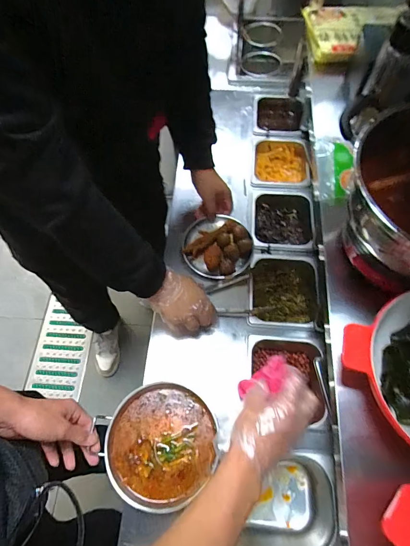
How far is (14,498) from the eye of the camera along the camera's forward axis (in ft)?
1.38

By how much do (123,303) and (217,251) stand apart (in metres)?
0.76

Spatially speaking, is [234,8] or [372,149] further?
[234,8]

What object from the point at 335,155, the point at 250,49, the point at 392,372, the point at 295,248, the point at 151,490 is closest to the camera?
the point at 392,372

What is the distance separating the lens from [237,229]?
2.434ft

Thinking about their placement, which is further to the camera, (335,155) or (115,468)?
(335,155)

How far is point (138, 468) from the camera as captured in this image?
52.3 cm

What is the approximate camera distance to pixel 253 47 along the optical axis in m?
1.11

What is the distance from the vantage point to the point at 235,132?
3.033 feet

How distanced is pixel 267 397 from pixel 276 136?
2.419ft

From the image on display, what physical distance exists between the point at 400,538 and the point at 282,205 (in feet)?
2.24

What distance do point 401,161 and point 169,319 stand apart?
0.44m

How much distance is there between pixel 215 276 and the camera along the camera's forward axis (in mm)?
718

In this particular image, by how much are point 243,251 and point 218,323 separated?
0.588 ft

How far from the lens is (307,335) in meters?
0.65

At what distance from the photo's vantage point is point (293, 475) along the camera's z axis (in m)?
0.63

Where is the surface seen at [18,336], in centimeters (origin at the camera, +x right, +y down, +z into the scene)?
(-82.6, 28.0, 143.3)

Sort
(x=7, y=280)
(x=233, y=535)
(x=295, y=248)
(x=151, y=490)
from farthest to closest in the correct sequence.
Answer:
(x=7, y=280), (x=295, y=248), (x=151, y=490), (x=233, y=535)

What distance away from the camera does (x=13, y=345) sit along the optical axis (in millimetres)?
1412

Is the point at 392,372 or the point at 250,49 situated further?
the point at 250,49

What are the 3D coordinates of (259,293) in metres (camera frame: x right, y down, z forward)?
(0.128, 0.049, 0.752)

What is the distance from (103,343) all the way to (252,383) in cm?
100.8

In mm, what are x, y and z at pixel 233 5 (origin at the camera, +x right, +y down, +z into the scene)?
(100, -958, 1153)
